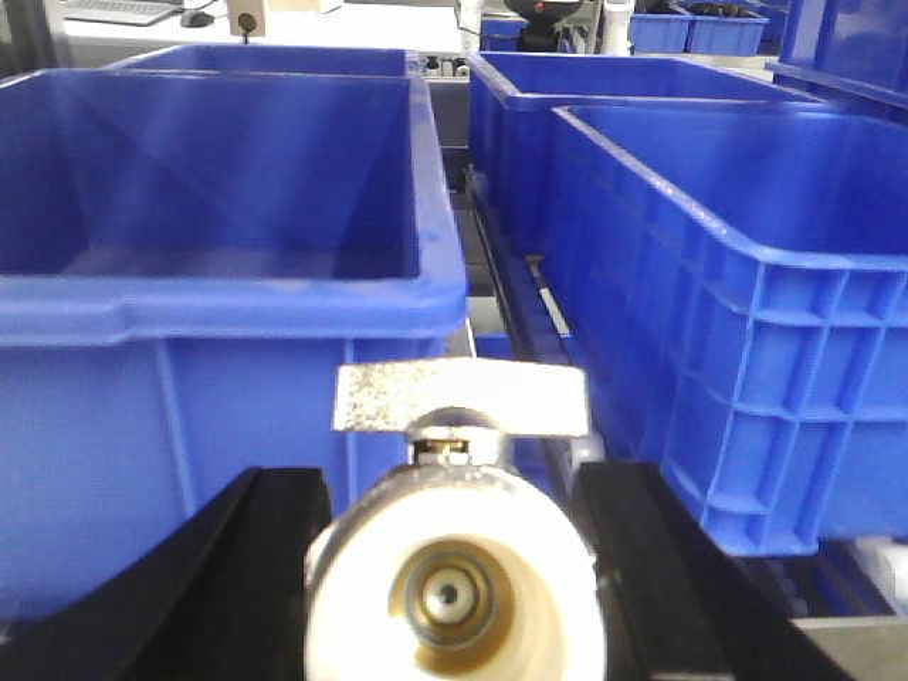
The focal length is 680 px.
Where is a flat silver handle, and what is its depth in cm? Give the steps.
Position in the image: (457, 396)
Edges: (336, 393), (588, 399)
Span in the image = √((588 − 336)² + (399 − 393)²) = 252 px
Physical span ≈ 3.8 cm
Depth = focal length × physical span / span in the image = 680 × 3.8 / 252 = 10.3 cm
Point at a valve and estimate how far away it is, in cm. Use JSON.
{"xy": [451, 598], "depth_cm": 8.9}
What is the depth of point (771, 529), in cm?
33.8
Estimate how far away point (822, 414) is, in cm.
31.1
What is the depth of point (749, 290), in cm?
30.0
